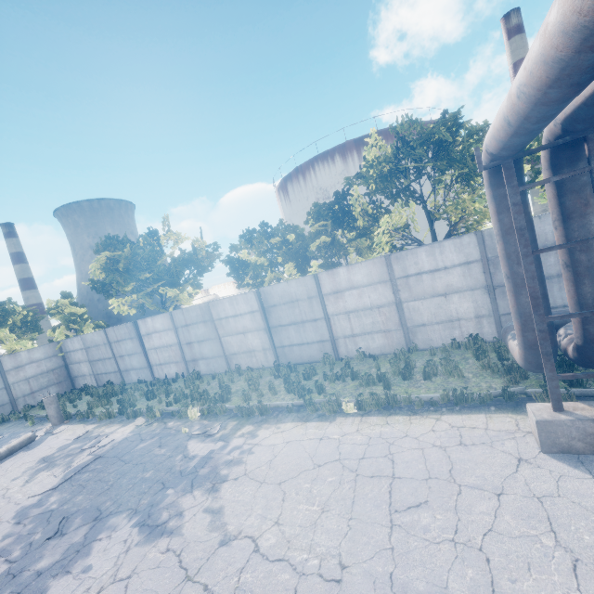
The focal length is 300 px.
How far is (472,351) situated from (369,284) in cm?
402

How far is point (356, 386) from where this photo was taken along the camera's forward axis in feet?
30.9

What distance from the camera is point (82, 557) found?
5.39 m

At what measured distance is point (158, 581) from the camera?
14.8 ft

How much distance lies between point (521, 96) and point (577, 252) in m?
3.40

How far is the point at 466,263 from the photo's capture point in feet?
32.2

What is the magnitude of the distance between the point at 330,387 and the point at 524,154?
781 cm

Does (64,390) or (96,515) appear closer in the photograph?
(96,515)

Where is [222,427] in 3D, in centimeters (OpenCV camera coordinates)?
(-229, 400, 910)

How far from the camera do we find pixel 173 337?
640 inches

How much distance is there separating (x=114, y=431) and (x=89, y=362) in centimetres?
1126

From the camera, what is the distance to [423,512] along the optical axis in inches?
175

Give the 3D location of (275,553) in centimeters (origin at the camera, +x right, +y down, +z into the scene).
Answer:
(-33, 383, 444)

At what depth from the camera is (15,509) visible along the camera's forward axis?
25.0ft

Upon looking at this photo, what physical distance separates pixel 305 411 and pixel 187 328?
9389 mm

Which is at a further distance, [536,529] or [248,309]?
[248,309]

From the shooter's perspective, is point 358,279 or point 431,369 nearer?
point 431,369

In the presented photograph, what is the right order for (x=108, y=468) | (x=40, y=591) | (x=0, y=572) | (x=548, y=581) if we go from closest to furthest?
1. (x=548, y=581)
2. (x=40, y=591)
3. (x=0, y=572)
4. (x=108, y=468)

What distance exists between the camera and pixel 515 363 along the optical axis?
7.55 metres

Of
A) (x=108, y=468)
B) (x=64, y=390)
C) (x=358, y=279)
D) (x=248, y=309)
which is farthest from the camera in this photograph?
(x=64, y=390)

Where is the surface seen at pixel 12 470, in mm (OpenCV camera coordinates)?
(-9735, 5924, 10164)

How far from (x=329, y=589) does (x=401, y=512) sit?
1.49 meters

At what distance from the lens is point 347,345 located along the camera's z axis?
477 inches
